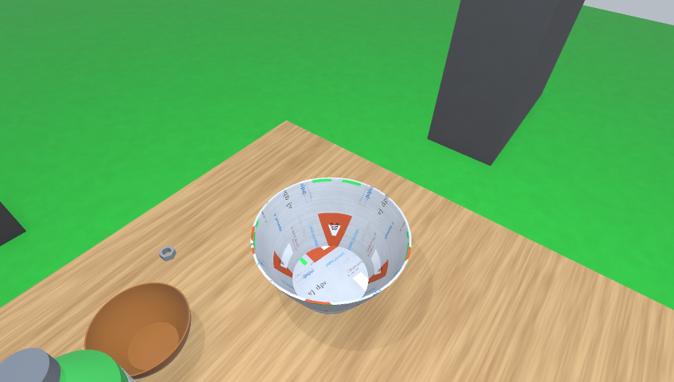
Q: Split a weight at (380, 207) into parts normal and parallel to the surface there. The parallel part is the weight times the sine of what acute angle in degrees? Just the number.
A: 69
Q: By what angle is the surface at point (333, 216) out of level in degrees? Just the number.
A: 67
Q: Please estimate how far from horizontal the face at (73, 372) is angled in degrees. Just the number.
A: 57
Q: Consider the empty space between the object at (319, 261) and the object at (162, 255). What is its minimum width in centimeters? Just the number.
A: 13
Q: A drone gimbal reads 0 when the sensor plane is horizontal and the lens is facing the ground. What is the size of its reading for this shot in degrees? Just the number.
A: 45
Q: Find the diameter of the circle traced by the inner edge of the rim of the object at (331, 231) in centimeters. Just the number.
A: 16
